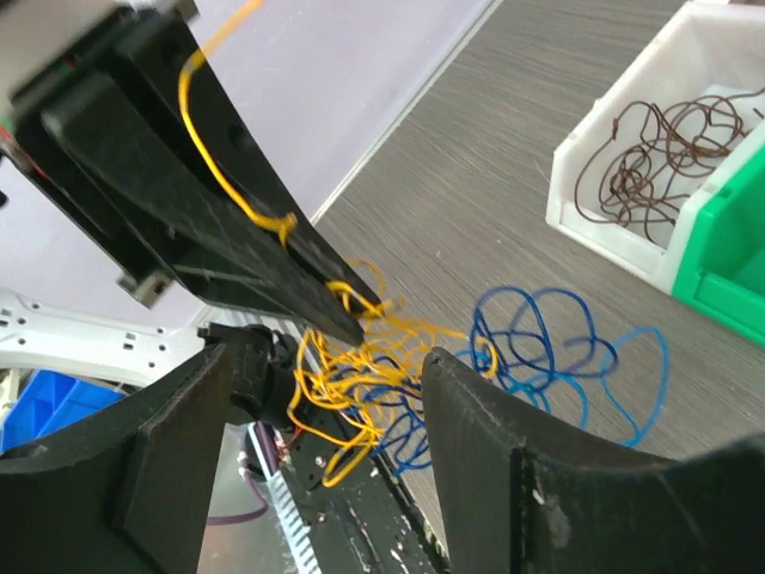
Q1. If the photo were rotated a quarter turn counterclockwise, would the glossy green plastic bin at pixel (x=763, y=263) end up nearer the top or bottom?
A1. top

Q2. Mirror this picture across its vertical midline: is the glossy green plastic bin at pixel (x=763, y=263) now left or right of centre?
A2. left

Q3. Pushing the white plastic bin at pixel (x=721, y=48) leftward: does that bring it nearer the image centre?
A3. yes

